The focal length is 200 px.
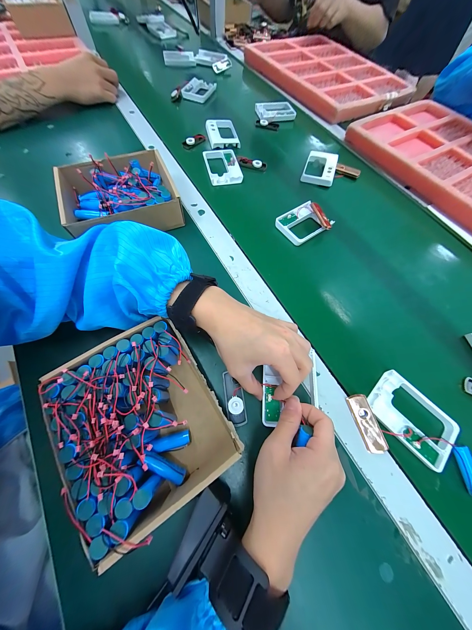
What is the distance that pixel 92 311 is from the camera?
0.672 ft

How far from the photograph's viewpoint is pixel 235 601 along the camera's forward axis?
5.33 inches

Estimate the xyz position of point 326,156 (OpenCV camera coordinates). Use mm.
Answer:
(201, -350, 443)

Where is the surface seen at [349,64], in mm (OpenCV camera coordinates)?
(354, -778, 623)

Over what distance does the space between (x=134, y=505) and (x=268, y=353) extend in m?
0.167

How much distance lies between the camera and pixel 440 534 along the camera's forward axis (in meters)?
0.208

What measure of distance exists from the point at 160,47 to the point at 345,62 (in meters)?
0.636

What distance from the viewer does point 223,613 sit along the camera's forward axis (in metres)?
0.134

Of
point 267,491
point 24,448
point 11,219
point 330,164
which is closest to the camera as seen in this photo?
point 267,491

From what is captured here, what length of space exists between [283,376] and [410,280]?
31.6 cm

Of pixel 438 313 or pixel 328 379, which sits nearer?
pixel 328 379

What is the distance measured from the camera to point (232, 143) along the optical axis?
461mm

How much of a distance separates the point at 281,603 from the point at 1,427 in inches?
16.20

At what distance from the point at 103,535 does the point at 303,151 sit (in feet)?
2.622

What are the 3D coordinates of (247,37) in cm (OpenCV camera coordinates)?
(3.8, -96.9, 70.0)

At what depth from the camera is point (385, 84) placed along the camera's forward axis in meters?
0.602

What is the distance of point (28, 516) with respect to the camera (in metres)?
0.249

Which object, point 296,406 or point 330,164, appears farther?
point 330,164

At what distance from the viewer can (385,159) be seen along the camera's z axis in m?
0.452

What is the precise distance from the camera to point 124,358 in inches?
8.25

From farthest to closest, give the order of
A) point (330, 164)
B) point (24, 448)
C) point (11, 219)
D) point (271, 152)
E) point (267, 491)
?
point (271, 152), point (330, 164), point (24, 448), point (11, 219), point (267, 491)

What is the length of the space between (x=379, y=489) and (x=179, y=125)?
1334 millimetres

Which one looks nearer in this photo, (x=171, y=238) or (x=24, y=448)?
(x=171, y=238)
